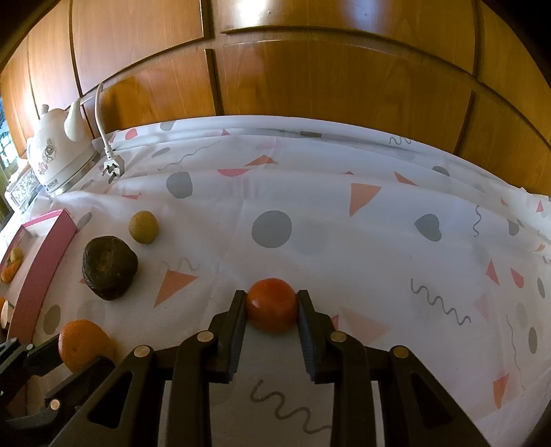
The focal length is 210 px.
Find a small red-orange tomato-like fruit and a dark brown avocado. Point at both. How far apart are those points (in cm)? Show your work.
Small red-orange tomato-like fruit: at (272, 304), depth ≈ 10.4 cm
Dark brown avocado: at (109, 268), depth ≈ 11.4 cm
Offset in the image plane ≈ 11.3 cm
Depth offset = 11.4 - 10.4 = 1.0 cm
Straight-line distance = √(offset in the image plane² + depth offset²) = √(11.3² + 1.0²) = 11.3 cm
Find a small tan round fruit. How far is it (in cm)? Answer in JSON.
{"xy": [144, 227], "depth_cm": 14.7}
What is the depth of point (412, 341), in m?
0.10
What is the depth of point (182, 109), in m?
0.29
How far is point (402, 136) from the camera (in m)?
0.24
